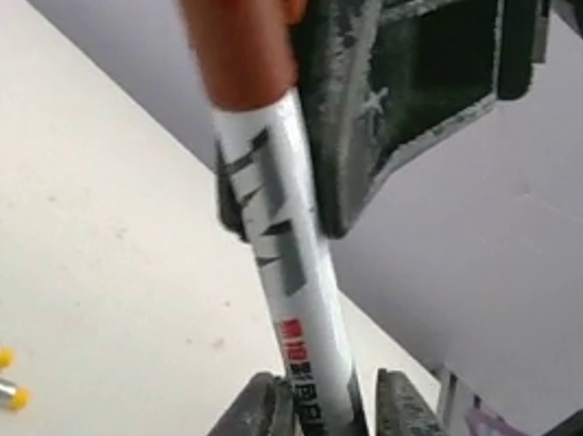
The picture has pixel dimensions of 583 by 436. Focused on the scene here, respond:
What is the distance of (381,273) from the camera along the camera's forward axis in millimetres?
751

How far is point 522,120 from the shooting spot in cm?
68.6

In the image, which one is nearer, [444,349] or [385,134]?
[385,134]

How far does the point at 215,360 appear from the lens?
51.4cm

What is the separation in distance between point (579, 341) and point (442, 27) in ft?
2.020

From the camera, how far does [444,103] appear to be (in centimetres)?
16.5

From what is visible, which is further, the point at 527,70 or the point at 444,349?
the point at 444,349

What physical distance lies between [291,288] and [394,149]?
0.134ft

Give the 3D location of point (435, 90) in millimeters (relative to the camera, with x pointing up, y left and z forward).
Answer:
(25, -28, 167)

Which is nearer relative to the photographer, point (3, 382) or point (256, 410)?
point (256, 410)

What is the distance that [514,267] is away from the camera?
721mm

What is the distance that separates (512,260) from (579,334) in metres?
0.088

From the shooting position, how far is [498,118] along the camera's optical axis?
2.268 feet

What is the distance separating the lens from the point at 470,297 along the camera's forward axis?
2.421 ft

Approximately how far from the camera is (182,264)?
57.3 cm

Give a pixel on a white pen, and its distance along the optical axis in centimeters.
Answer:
(304, 323), 11.8 centimeters

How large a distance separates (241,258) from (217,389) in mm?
161

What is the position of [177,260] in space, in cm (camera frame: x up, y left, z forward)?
(-2.9, 7.5, 57.4)
